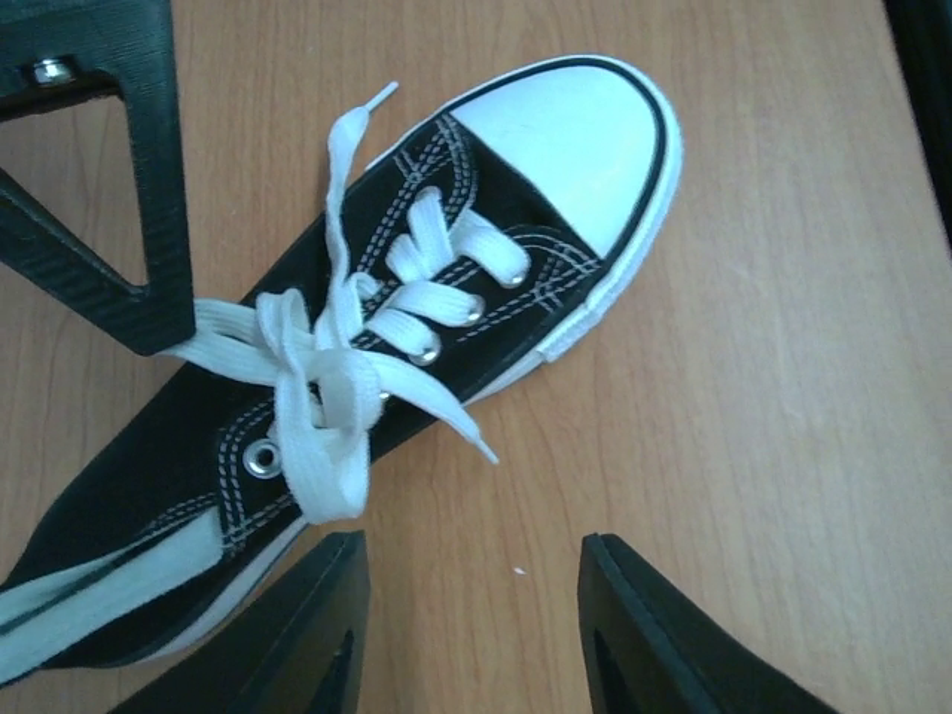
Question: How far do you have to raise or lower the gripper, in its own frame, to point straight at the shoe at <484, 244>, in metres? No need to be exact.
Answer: 0.03 up

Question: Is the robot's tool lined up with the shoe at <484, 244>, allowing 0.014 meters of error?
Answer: no

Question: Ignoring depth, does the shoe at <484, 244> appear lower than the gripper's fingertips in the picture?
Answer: no

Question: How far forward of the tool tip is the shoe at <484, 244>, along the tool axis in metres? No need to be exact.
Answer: 0.08

